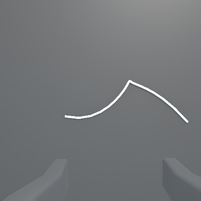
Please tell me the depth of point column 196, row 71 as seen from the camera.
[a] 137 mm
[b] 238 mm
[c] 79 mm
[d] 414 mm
d

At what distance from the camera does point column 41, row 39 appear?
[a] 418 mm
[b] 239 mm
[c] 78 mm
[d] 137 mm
a

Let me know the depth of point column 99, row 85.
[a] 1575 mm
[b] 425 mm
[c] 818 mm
b

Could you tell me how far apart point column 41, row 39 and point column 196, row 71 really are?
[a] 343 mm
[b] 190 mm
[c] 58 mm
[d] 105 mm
a

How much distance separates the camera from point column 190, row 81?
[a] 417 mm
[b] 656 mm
a

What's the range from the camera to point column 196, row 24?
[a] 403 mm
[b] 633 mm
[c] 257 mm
a

